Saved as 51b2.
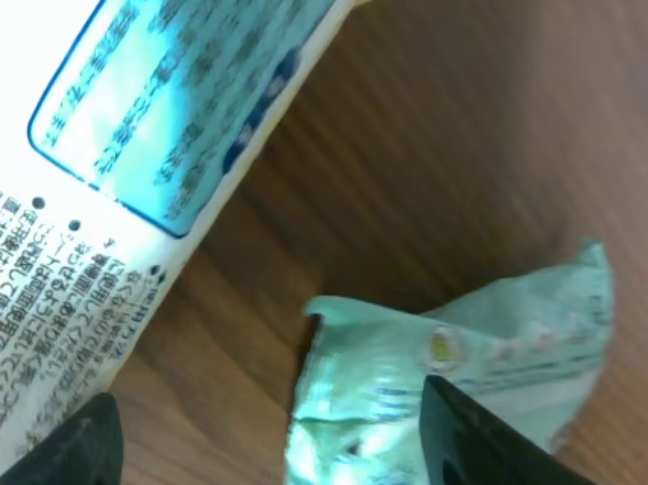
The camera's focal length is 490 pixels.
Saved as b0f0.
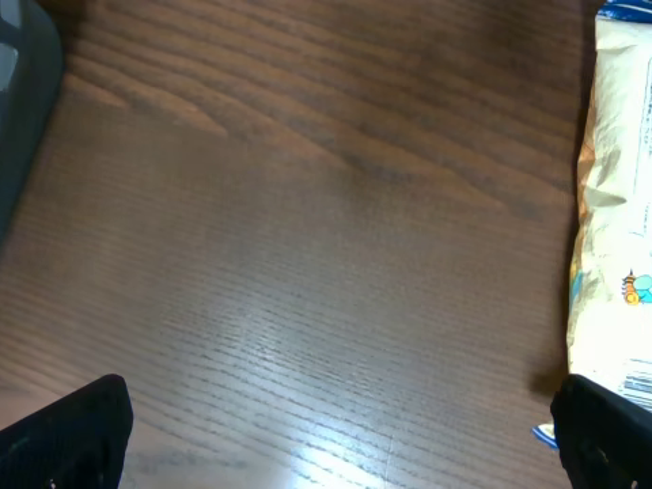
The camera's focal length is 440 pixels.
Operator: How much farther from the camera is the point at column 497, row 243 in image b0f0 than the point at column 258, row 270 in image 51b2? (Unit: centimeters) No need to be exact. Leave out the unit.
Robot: 10
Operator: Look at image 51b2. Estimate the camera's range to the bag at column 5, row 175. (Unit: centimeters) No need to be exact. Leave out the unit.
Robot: 7
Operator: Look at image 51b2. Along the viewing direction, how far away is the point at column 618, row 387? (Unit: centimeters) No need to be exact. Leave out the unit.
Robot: 25
